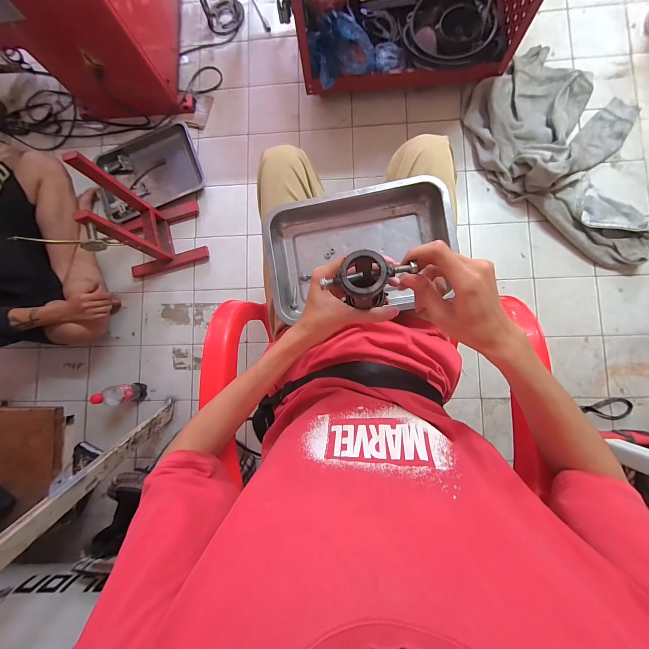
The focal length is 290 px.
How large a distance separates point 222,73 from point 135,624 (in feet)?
5.665

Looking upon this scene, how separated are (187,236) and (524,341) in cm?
122.2

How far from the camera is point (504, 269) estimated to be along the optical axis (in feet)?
3.579

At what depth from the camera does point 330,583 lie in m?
0.203

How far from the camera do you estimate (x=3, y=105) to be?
1441mm

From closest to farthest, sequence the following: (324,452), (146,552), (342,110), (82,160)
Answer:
(146,552) → (324,452) → (82,160) → (342,110)

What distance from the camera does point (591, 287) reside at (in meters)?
1.035

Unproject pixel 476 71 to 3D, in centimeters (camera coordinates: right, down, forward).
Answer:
(55.0, -91.3, 104.7)

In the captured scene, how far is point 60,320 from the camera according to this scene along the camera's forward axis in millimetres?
921

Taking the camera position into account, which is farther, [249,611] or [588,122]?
[588,122]

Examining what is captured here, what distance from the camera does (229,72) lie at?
1275mm

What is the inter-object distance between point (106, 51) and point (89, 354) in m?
1.125

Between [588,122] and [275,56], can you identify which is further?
[275,56]

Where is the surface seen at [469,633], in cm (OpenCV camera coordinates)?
(8.9, 18.9, 17.7)

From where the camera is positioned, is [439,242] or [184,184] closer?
[439,242]

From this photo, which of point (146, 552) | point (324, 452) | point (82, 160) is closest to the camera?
point (146, 552)

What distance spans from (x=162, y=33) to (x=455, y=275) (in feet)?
6.420

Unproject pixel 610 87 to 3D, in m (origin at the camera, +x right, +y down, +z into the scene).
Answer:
(1.134, -0.939, 1.150)

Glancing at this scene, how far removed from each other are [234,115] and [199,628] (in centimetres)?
156.0

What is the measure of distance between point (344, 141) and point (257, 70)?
527mm

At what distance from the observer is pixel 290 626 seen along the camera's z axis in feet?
0.598

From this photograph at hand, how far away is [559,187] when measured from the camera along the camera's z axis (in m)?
1.024

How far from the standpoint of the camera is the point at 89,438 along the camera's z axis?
3.869 feet
